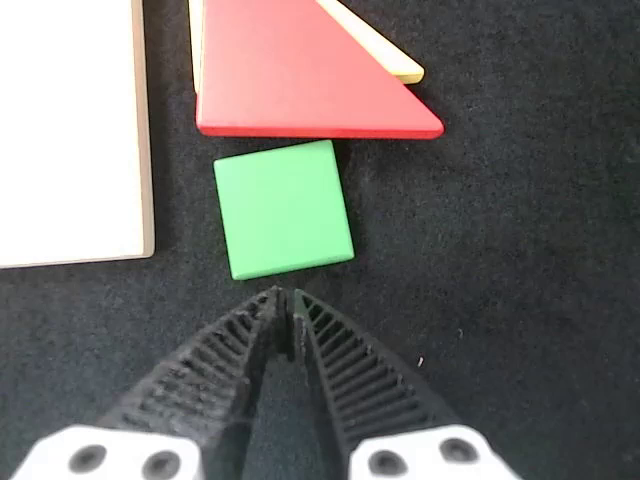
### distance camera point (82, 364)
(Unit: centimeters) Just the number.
13.6

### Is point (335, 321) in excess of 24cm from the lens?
Nope

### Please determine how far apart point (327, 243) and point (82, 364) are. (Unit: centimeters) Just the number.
8.2

